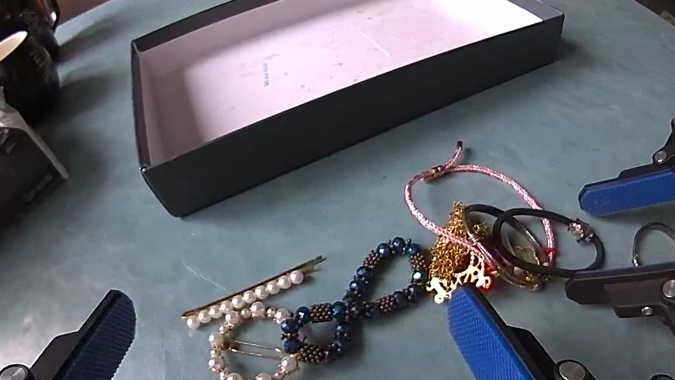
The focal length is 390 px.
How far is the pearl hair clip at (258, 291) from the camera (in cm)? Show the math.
Physical span ≈ 6.3 cm
Endpoints: (186, 322), (316, 268)
Span in the image = √((316 − 186)² + (322 − 268)²) = 141 px
Distance from the camera = focal length × physical span ÷ span in the image = 390 × 6.3 ÷ 141 = 17.4 cm
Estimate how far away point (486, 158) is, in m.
0.192
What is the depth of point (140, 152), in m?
0.182
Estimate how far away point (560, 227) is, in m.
0.156
